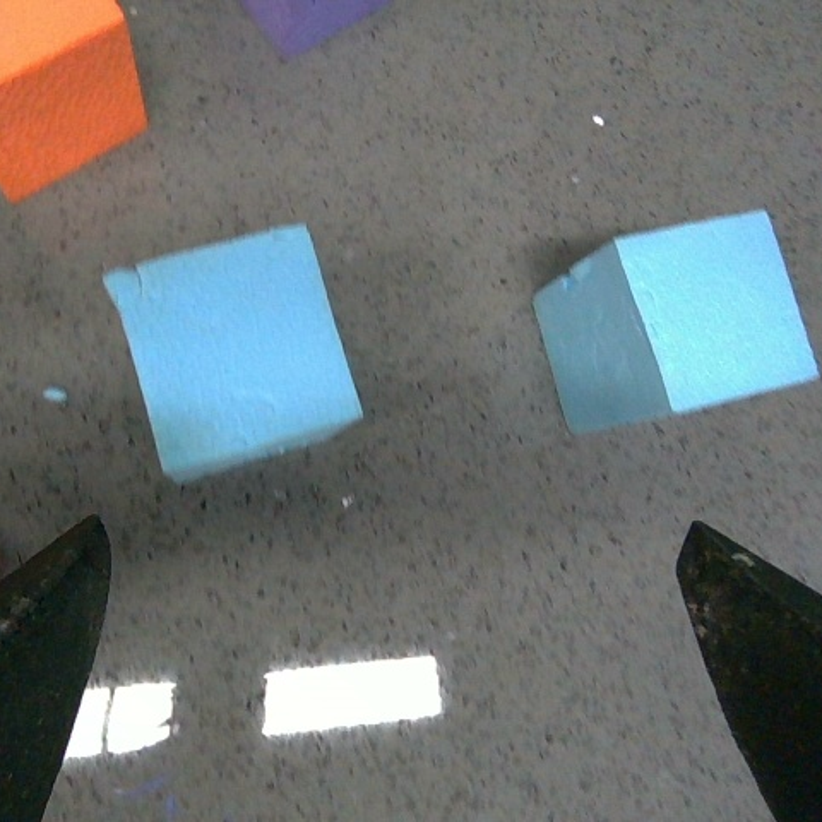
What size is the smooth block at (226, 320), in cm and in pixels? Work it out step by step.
Actual span: about 6.0 cm
Opposite edges: (204, 247), (267, 453)
Span in the image = sqrt((267 - 204)^2 + (453 - 247)^2) = 215 px
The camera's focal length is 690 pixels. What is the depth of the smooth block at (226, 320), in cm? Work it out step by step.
Depth = focal length * actual span / span in the image = 690 * 6.0 / 215 = 19.3 cm
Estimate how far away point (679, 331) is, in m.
0.21
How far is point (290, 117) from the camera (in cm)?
26.8
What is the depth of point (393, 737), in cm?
23.8
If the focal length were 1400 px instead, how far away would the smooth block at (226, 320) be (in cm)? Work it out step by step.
Depth = focal length * actual span / span in the image = 1400 * 6.0 / 215 = 39.1 cm
